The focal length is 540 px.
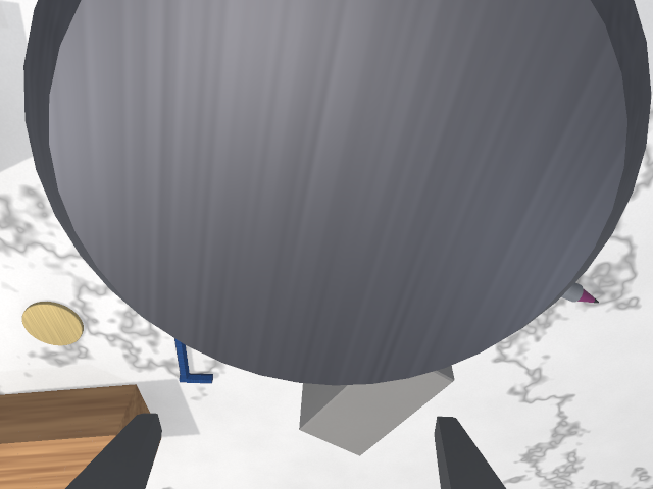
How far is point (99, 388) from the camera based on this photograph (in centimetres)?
25.8

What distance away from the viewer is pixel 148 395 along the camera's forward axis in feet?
0.860

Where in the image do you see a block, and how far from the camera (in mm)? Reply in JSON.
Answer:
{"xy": [47, 434], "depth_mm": 241}

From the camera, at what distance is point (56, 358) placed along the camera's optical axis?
0.816 ft

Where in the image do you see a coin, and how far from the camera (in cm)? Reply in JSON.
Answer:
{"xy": [52, 323], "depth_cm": 23.4}

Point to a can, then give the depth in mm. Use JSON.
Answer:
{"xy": [338, 167], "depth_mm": 55}

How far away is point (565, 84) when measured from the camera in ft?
0.160

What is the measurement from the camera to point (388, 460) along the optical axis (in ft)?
0.949

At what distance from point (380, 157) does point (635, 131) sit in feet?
0.085

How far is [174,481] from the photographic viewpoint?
0.303m

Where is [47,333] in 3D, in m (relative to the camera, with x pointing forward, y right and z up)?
(0.237, -0.118, -0.038)

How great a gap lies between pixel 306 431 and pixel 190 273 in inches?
6.08

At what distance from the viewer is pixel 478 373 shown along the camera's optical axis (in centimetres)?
24.9

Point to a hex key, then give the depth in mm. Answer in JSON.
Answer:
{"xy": [185, 368], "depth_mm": 245}

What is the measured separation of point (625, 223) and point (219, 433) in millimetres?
212

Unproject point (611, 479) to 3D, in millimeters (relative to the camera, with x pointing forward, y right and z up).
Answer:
(296, 161, -132)

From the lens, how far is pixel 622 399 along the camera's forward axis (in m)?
0.257
